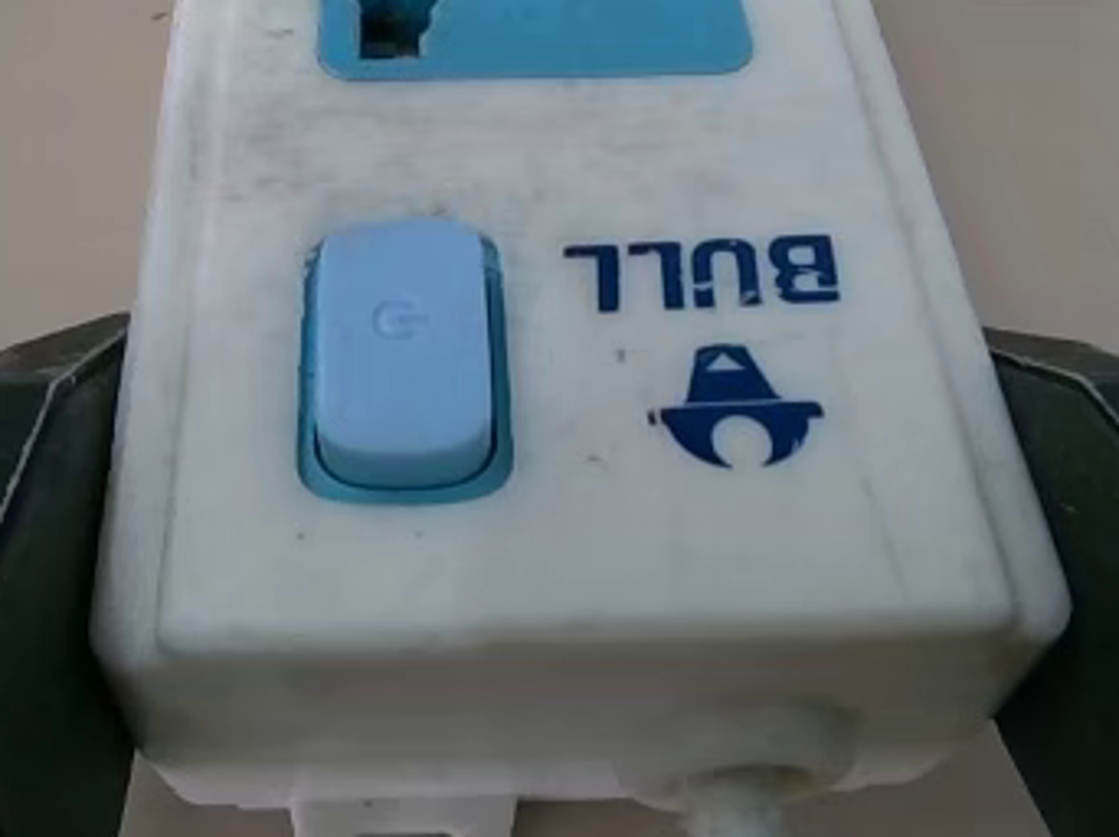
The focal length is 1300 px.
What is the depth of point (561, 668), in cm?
7.1
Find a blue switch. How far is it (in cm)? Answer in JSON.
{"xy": [404, 390], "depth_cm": 7.5}
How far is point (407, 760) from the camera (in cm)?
7.8
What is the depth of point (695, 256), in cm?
8.3
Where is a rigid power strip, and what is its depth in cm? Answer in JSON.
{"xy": [570, 456], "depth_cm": 7.5}
